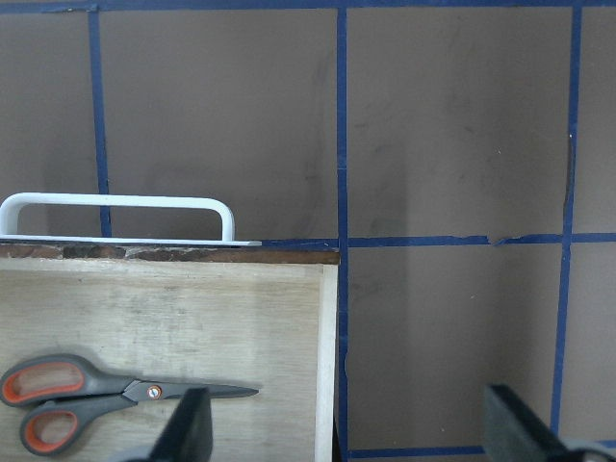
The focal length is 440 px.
Operator: Let me know the depth of the surface at (x=229, y=292). Answer in cm. Number only.
Robot: 35.5
Operator: From the camera, how far is the surface at (x=142, y=162)? Answer in cm. Number only.
Robot: 45.4
Operator: the depth at the surface at (x=573, y=303)? Answer in cm. Number only.
Robot: 48.5
Operator: For the surface at (x=451, y=232) and the surface at (x=145, y=445), whose distance to the camera is larger?
Robot: surface at (x=451, y=232)
Operator: distance camera the surface at (x=177, y=182)
Answer in cm. Number only.
Robot: 45.7
Operator: Let me check the distance from the surface at (x=236, y=131) to the surface at (x=142, y=162). Answer in cm. Number only.
Robot: 10.0
Operator: How far is the surface at (x=236, y=131) from me, looking through this camera? Answer in cm. Number only.
Robot: 45.2
